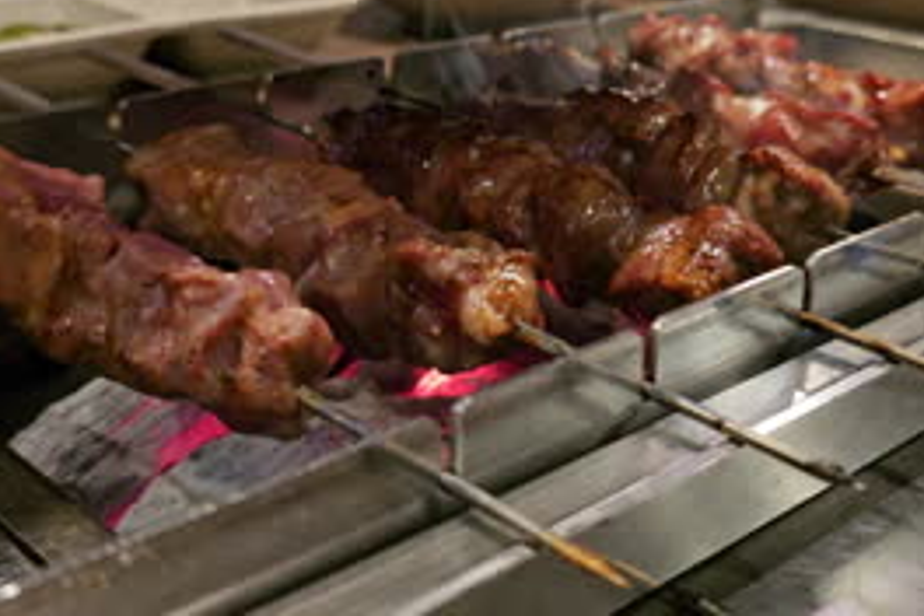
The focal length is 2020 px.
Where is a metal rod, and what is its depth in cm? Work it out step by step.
Position in the image: (680, 404)
Endpoints: (516, 327), (848, 481)
Apparent size = √((848 - 516)² + (481 - 327)²) = 366 px
Actual size ≈ 8.8 cm
Depth = focal length · actual size / apparent size = 2020 · 8.8 / 366 = 48.6 cm
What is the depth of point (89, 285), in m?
0.53
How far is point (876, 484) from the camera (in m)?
0.49
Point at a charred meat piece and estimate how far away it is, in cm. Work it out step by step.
Position in the image: (551, 208)
Endpoints: (330, 127), (771, 267)
Apparent size = √((771 - 330)² + (267 - 127)²) = 463 px
Actual size ≈ 12.7 cm
Depth = focal length · actual size / apparent size = 2020 · 12.7 / 463 = 55.4 cm
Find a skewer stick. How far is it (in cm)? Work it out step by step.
Position in the image: (484, 502)
Endpoints: (299, 397), (652, 589)
Apparent size = √((652 - 299)² + (589 - 397)²) = 402 px
Actual size ≈ 8.1 cm
Depth = focal length · actual size / apparent size = 2020 · 8.1 / 402 = 40.7 cm
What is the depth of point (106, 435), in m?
0.51
